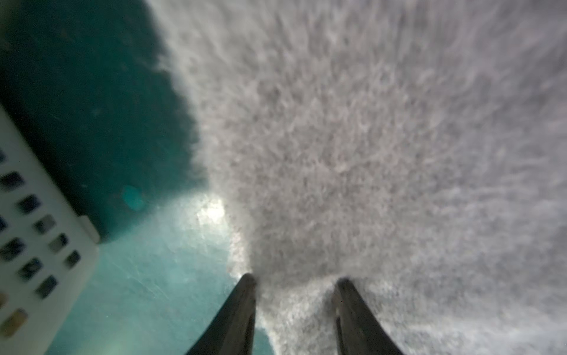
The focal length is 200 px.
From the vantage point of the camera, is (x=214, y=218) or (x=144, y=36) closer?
(x=144, y=36)

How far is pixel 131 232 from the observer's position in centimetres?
10.2

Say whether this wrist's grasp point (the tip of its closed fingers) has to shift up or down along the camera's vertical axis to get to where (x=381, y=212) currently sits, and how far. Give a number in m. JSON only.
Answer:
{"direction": "up", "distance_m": 0.037}

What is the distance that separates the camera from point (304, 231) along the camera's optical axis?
0.285 ft

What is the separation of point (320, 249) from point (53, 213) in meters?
0.119

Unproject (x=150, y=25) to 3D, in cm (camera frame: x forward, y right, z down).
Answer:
(6.5, -4.4, -4.6)

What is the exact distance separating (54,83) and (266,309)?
0.127m

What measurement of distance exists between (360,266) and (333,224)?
23mm

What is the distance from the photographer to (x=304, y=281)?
0.311ft

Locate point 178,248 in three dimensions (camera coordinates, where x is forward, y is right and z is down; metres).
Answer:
(0.104, -0.055, 0.036)

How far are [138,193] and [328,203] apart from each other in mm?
87

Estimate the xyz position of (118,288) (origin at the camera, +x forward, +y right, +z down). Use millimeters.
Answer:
(122, -102, 65)

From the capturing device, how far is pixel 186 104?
74mm

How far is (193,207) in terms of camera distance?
9.2cm

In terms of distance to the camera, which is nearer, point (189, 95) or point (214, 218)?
point (189, 95)

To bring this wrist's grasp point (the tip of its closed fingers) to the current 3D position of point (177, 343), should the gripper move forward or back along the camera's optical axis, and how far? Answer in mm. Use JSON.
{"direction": "forward", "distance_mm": 47}

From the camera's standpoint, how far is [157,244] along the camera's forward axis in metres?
0.104

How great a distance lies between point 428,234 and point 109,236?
6.06 inches

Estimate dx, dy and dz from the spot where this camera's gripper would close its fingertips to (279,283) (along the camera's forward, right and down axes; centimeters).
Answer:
(0.2, -0.7, -0.2)

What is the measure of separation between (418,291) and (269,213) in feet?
0.248

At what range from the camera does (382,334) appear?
60 millimetres

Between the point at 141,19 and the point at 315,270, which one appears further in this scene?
the point at 315,270

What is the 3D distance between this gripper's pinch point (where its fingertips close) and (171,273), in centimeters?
7.1

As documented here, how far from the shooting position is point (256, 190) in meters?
0.084

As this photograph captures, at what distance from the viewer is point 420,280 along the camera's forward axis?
0.291 feet
